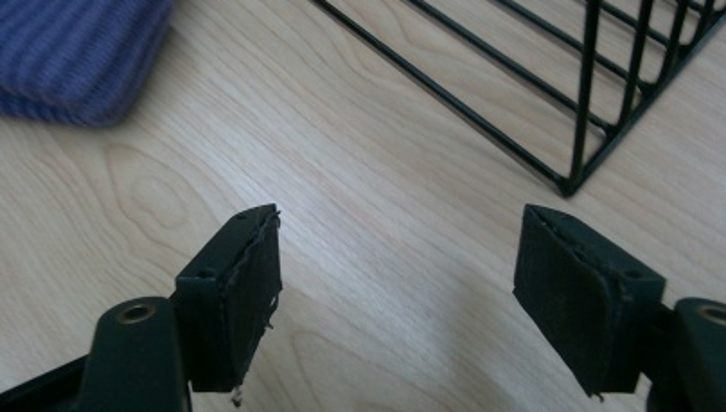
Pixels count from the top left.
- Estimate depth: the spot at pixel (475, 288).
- Its depth is about 12.4 cm.
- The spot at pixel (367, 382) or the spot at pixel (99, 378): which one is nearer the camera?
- That's the spot at pixel (99, 378).
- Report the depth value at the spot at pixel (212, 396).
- Looks like 10.8 cm.
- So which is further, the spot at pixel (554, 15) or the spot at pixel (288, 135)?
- It's the spot at pixel (554, 15).
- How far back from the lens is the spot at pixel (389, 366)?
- It's about 11.4 cm away.
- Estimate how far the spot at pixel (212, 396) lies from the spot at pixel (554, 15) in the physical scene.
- Roughly 20.3 cm.
